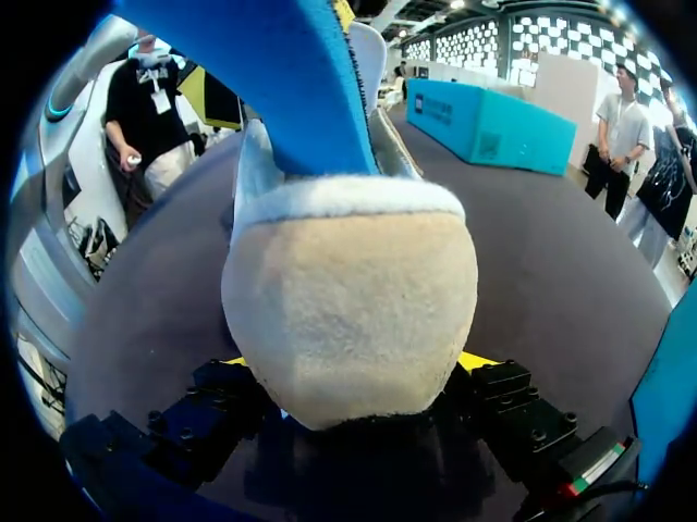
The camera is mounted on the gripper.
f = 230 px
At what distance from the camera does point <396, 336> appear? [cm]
5.3 centimeters
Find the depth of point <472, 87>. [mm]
250 millimeters
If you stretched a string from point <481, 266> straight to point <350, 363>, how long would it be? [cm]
16.4 centimeters
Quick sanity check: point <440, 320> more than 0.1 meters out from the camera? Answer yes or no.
no
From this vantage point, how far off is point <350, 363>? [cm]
5.4 centimeters
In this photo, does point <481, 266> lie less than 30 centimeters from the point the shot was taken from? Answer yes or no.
yes
